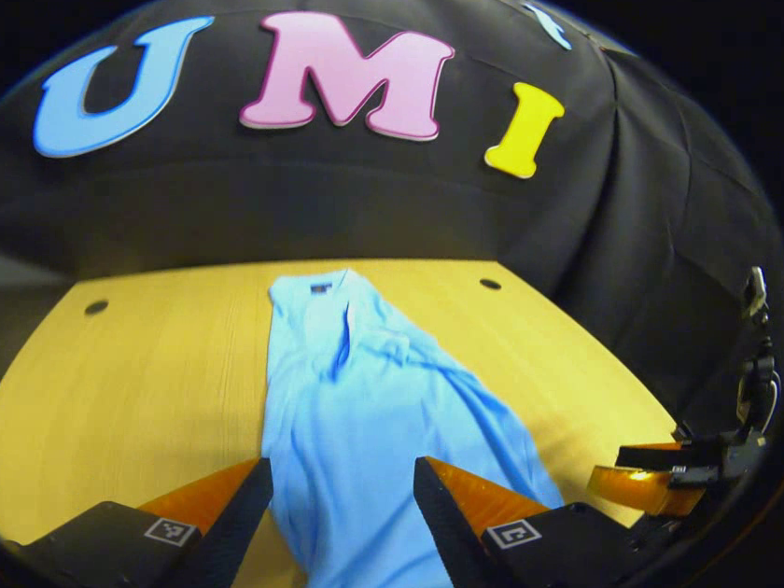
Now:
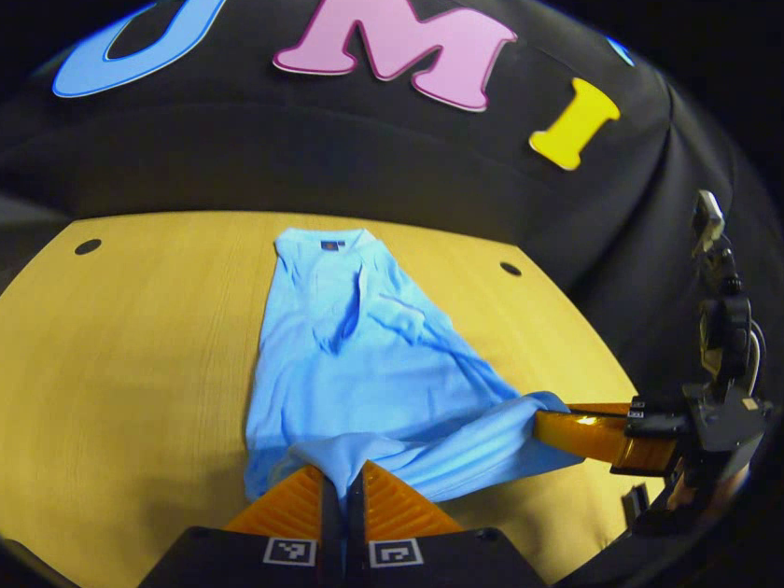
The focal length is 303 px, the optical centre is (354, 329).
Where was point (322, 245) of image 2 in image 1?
[311, 289]
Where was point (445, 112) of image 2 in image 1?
[402, 146]
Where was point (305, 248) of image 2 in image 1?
[297, 294]
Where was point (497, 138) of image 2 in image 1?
[455, 161]
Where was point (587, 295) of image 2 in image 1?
[570, 296]
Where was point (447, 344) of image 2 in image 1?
[433, 361]
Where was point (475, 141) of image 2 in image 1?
[435, 168]
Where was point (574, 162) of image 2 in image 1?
[531, 170]
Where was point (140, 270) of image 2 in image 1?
[149, 325]
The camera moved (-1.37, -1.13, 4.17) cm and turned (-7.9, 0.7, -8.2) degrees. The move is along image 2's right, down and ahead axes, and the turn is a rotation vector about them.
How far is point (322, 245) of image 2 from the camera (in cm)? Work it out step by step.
In image 1: (311, 289)
Lens distortion: too large to triangulate
Depth by eye ≈ 46.0 cm
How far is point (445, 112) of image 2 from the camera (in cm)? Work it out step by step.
In image 1: (402, 146)
Lens distortion: too large to triangulate
Depth by eye ≈ 35.4 cm
